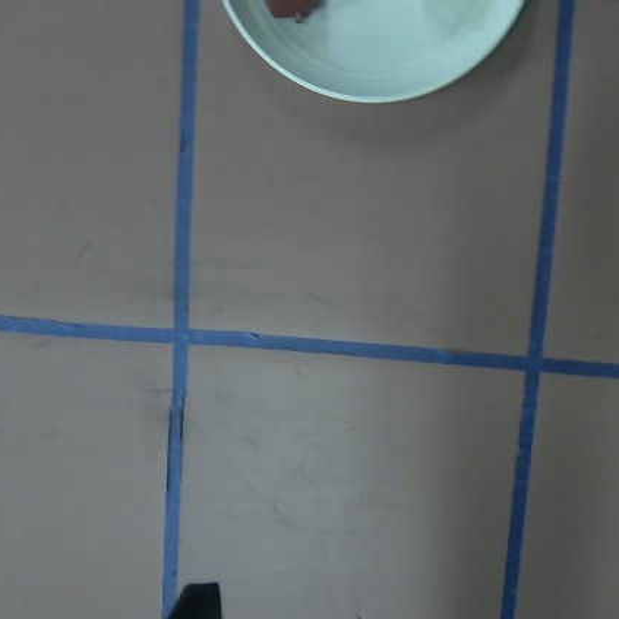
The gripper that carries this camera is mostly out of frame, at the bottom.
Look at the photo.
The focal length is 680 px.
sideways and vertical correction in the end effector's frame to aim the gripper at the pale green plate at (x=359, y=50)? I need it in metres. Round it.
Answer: 0.02 to the left; 0.22 up
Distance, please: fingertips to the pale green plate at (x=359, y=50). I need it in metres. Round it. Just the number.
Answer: 0.37
